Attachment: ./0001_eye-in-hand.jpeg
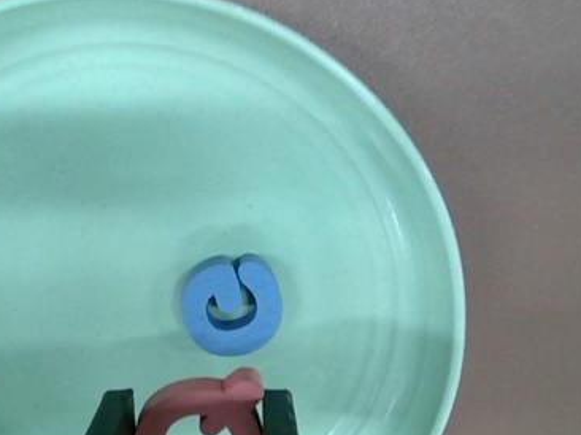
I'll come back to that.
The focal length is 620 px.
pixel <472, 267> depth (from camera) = 8 inches.
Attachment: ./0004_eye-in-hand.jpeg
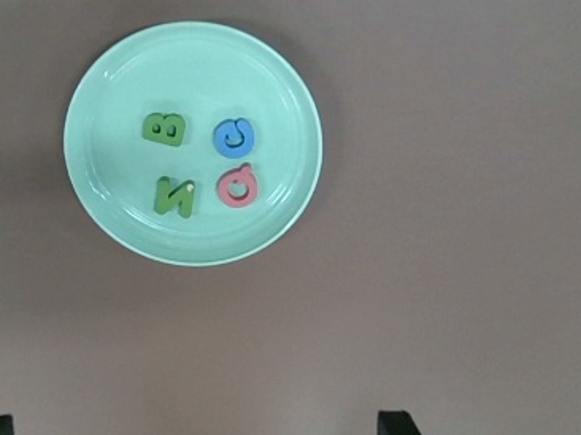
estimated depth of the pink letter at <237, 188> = 20 inches.
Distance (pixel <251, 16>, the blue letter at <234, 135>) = 4 inches.
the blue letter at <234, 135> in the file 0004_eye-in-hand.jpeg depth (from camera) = 19 inches.
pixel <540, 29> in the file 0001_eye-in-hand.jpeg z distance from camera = 7 inches.
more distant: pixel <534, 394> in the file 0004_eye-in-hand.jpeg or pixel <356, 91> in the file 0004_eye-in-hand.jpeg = Pixel <534, 394> in the file 0004_eye-in-hand.jpeg.
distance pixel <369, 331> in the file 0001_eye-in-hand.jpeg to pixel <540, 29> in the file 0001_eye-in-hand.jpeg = 4 inches.
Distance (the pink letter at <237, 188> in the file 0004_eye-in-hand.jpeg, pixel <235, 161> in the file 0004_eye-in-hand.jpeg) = 1 inch.
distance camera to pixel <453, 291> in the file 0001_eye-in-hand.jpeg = 7 inches.
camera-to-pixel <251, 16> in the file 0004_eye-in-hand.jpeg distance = 18 inches.
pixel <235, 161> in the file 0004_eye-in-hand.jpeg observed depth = 19 inches.
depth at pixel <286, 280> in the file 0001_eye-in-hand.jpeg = 8 inches.
